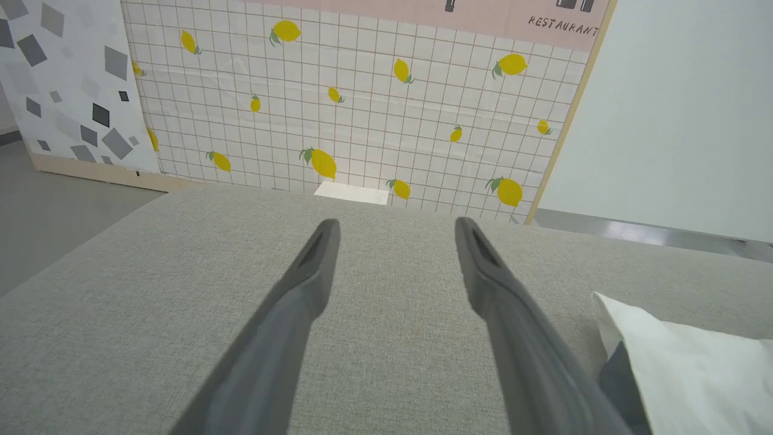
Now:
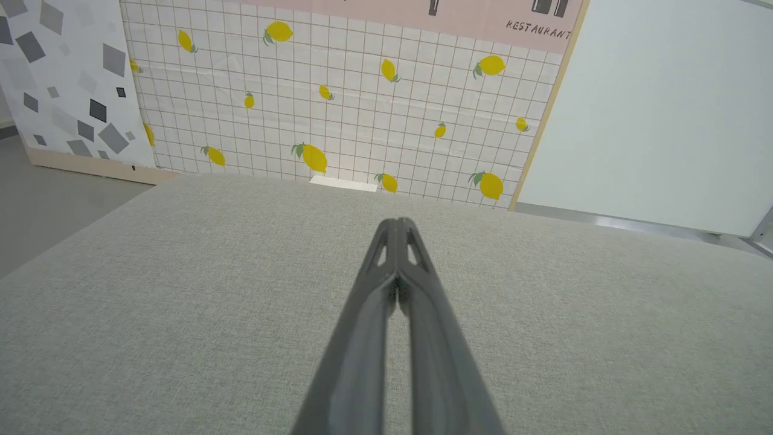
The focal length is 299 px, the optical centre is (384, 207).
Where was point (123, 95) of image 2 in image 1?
[126, 99]
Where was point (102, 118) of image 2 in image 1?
[106, 123]
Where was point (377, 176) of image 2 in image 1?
[388, 182]
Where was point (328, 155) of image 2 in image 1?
[337, 160]
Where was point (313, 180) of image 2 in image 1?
[321, 186]
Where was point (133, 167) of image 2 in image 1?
[137, 172]
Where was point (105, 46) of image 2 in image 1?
[107, 48]
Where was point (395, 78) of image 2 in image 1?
[408, 79]
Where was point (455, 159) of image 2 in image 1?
[471, 164]
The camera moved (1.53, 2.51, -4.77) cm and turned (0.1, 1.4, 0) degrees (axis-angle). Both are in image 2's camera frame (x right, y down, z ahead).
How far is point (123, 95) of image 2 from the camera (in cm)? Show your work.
In image 1: (126, 99)
Lens distortion: too large to triangulate
Depth by eye ≈ 92.2 cm
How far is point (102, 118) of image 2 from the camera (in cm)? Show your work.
In image 1: (106, 123)
Lens distortion: too large to triangulate
Depth by eye ≈ 96.8 cm
